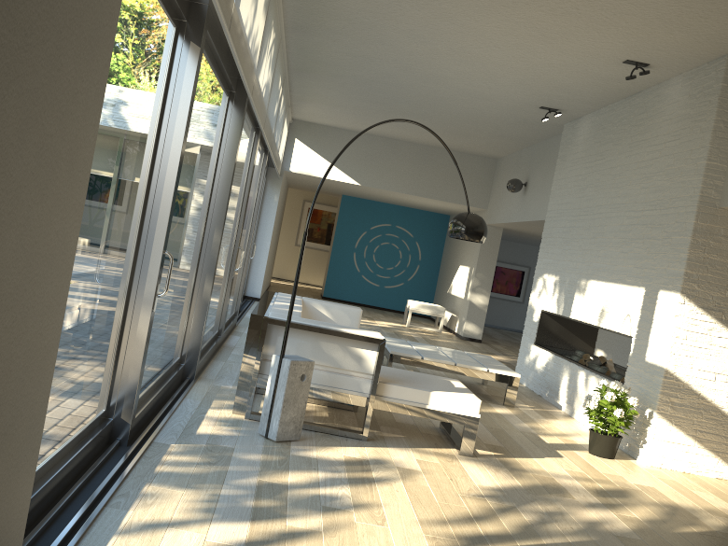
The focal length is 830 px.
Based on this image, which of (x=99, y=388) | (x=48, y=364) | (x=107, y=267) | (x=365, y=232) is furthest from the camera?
(x=365, y=232)

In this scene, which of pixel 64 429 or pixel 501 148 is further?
pixel 501 148

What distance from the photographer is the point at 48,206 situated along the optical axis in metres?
1.82

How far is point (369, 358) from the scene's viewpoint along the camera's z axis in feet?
17.1

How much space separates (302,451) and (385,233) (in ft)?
41.7

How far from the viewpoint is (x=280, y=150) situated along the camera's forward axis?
12125 mm

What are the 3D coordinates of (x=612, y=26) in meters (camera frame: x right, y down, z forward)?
(1.76, -1.75, 5.94)

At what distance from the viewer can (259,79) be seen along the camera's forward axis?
6.28 m

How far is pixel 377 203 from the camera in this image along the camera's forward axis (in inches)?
674

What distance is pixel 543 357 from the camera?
352 inches

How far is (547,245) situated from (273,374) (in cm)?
557

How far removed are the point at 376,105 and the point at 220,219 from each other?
5.39 meters

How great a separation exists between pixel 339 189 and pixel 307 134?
241 cm

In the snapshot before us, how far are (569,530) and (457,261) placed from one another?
1149cm

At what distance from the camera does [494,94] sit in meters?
8.88

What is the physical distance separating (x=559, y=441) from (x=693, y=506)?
53.4 inches

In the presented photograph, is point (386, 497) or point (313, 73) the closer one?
point (386, 497)

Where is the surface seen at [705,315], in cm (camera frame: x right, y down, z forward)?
(249, 31, 617)

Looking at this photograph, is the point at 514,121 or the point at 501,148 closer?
the point at 514,121

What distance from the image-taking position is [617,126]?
8063 mm

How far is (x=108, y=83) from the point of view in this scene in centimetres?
296

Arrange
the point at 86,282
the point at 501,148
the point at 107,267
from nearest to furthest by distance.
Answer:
the point at 86,282
the point at 107,267
the point at 501,148

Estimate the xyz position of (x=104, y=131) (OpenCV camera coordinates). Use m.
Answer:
(-0.96, -0.53, 3.02)
